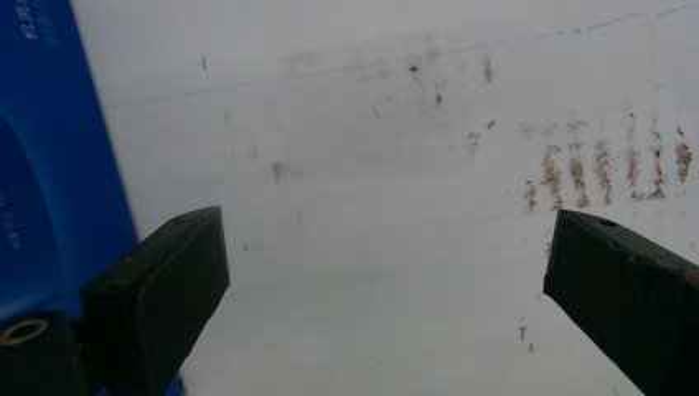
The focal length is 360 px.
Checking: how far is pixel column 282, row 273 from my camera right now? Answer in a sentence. The picture puts pixel column 282, row 273 at a depth of 7.1 inches.
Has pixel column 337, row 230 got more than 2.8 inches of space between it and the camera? Yep
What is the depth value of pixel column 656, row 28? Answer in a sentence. Pixel column 656, row 28 is at a depth of 5.8 inches.
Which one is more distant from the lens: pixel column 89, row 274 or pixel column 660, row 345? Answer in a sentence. Ranking pixel column 89, row 274 and pixel column 660, row 345 by depth, the farther comes out as pixel column 89, row 274.
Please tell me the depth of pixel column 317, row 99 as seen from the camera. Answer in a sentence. The picture puts pixel column 317, row 99 at a depth of 6.4 inches.
